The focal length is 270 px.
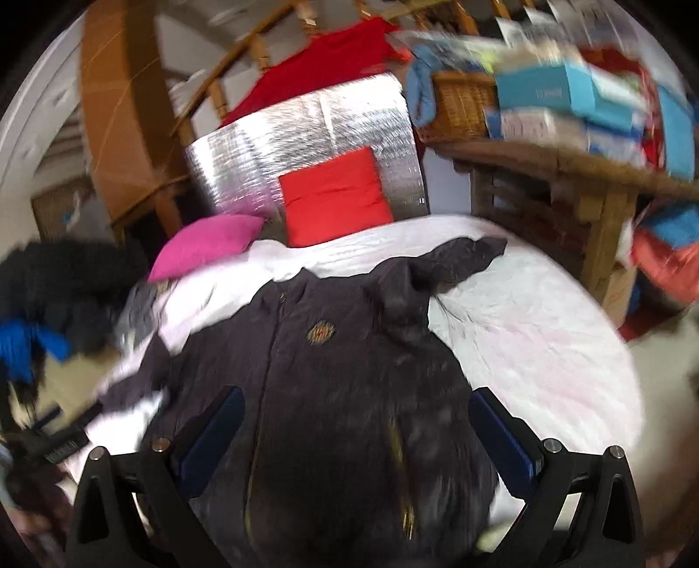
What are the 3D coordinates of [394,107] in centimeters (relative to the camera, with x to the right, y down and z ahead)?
(16.6, -80.6, 85.7)

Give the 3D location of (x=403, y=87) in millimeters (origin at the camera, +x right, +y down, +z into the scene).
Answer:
(171, -747, 676)

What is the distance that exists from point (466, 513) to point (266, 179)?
125.4cm

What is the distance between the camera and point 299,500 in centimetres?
22.3

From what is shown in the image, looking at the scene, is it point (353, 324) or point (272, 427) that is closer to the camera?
point (272, 427)

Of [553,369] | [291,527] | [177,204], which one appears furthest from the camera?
[177,204]

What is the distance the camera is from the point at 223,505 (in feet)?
0.731

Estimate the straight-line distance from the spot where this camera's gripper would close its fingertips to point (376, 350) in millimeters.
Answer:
251

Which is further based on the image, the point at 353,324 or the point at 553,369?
the point at 353,324

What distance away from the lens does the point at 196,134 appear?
95.1 centimetres

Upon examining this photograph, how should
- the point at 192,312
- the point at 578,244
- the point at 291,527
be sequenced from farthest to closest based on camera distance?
the point at 192,312 → the point at 578,244 → the point at 291,527

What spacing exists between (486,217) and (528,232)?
297 mm

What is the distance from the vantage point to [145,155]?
2.395 ft

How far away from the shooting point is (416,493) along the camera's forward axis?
208 millimetres

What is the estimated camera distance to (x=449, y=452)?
0.229m

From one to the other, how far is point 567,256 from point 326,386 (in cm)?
76.7

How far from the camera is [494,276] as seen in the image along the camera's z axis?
47.9 cm

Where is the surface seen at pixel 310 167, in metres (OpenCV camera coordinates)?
(-0.180, -0.586, 1.007)

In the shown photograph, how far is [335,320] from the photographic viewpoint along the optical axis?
46.2 centimetres

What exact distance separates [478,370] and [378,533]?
23.5cm

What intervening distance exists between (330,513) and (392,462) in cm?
8.5

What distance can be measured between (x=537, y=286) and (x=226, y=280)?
0.814 m

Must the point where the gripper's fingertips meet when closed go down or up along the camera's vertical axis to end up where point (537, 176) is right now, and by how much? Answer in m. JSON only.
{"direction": "up", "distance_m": 0.301}

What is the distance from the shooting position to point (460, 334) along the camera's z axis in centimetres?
38.9

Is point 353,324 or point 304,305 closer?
point 353,324

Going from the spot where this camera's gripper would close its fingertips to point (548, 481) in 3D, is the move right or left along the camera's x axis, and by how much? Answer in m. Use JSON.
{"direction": "right", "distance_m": 0.054}

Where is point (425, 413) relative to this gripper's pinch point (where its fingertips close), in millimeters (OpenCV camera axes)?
(79, 81, 145)
